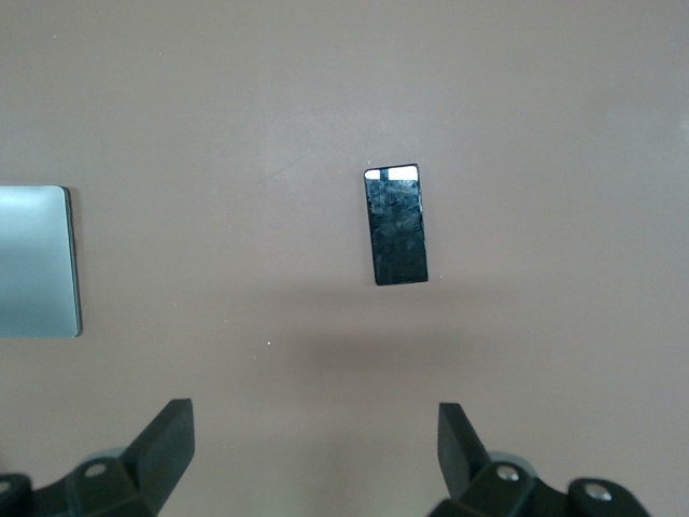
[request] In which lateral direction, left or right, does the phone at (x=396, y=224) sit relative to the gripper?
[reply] From what I can see, right.
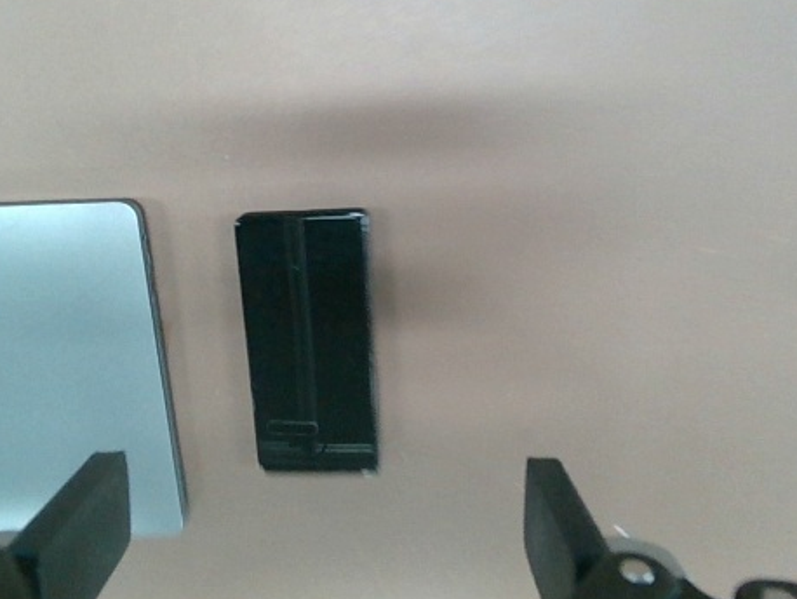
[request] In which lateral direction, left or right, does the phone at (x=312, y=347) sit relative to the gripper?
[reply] From what I can see, left.
